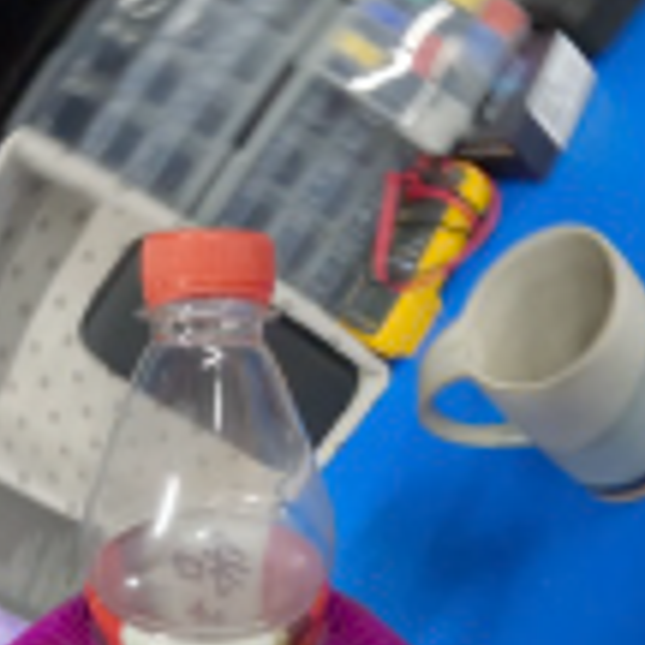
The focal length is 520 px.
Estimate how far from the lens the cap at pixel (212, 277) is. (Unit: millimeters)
102 millimeters
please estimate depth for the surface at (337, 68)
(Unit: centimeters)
40.6 centimeters
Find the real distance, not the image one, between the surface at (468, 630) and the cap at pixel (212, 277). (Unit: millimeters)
233 millimeters
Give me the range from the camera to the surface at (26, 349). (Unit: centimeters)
40.2 centimeters
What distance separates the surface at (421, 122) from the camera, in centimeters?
41.9 centimeters
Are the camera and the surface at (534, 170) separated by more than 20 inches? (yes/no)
No
